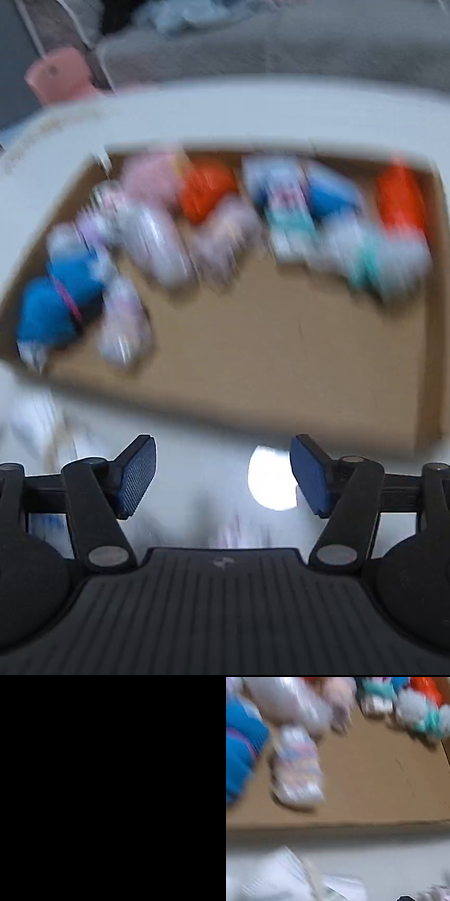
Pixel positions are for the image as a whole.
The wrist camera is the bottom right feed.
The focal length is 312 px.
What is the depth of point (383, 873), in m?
0.253
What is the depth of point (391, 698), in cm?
28.0
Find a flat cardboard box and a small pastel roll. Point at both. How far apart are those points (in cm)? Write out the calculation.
Flat cardboard box: at (384, 791), depth ~ 27.6 cm
Small pastel roll: at (296, 765), depth ~ 22.2 cm
Gap in the image plane ~ 8.0 cm
Depth gap = 27.6 - 22.2 = 5.4 cm
Distance = sqrt(gap in the image plane**2 + depth gap**2) = sqrt(8.0**2 + 5.4**2) = 9.7 cm
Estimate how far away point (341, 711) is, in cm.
25.4
